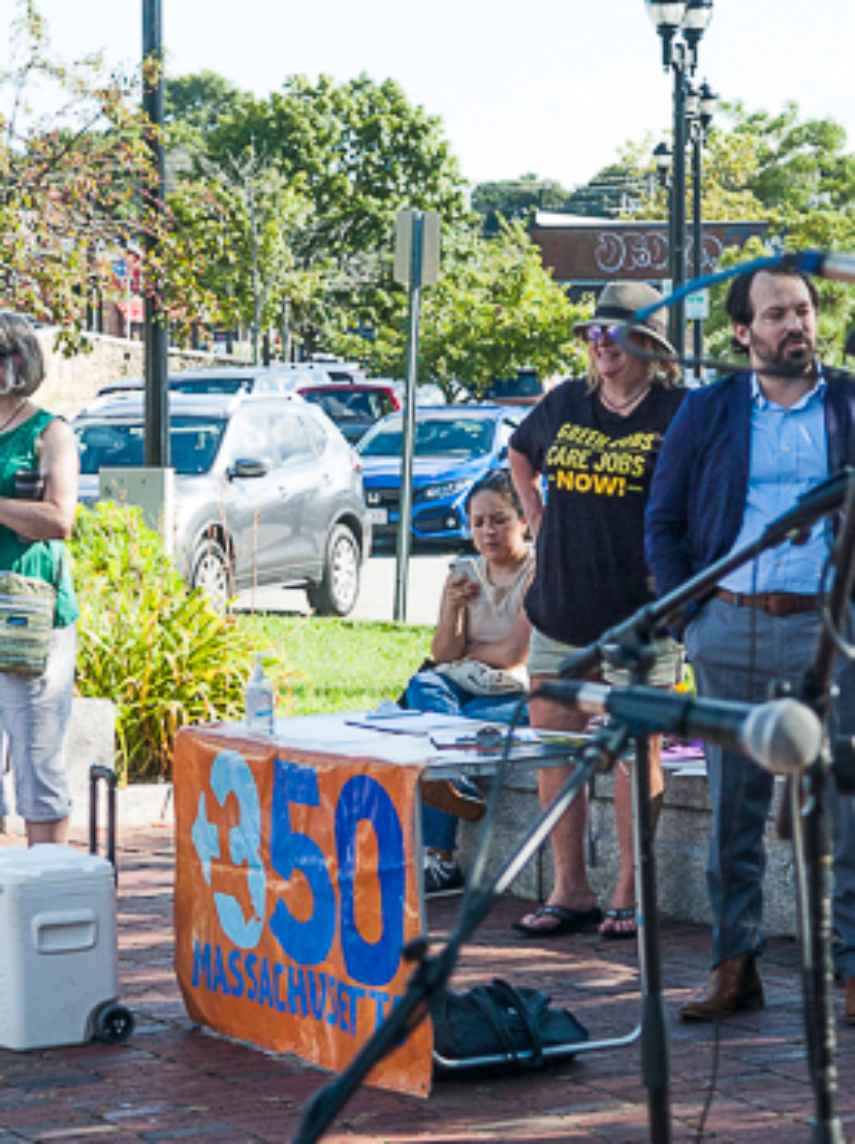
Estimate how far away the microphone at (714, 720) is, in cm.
222.5
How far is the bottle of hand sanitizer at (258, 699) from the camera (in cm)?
580.9
